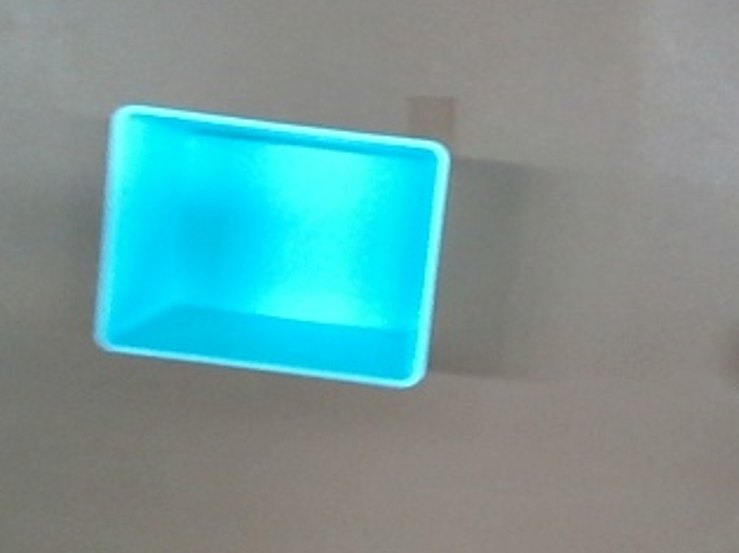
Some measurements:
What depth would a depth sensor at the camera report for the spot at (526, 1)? roughly 0.436 m
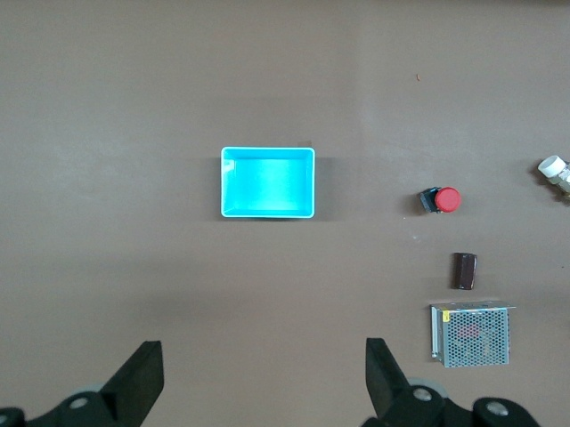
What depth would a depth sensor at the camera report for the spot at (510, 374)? roughly 0.612 m
